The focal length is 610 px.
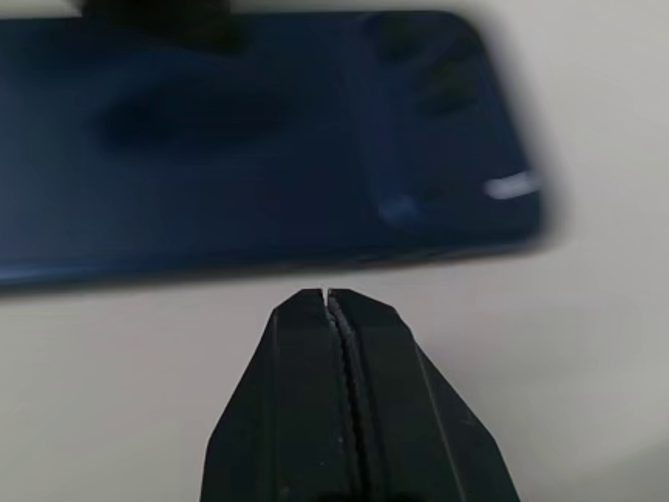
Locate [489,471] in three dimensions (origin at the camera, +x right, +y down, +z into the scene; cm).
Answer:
(1.6, 2.3, 6.3)

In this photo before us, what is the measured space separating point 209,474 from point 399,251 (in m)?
0.088

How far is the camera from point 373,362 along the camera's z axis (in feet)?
0.234

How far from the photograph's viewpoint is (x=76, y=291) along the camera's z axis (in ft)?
0.411

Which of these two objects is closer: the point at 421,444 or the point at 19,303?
the point at 421,444

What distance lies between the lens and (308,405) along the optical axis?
6.4cm

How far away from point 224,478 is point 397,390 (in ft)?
0.069

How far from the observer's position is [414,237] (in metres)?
0.142

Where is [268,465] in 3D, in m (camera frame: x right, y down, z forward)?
(-0.006, 0.021, 0.058)

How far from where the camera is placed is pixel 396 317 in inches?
3.21

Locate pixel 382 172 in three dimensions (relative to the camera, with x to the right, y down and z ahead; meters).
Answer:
(0.011, -0.019, 0.147)

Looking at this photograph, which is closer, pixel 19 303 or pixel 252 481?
pixel 252 481

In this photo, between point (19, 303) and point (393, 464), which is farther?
point (19, 303)

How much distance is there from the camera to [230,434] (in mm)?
64

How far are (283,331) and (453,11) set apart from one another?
0.139 m

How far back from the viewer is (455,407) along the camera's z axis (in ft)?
0.228

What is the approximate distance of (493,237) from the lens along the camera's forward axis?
0.148 m

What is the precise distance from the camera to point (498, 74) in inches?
6.76
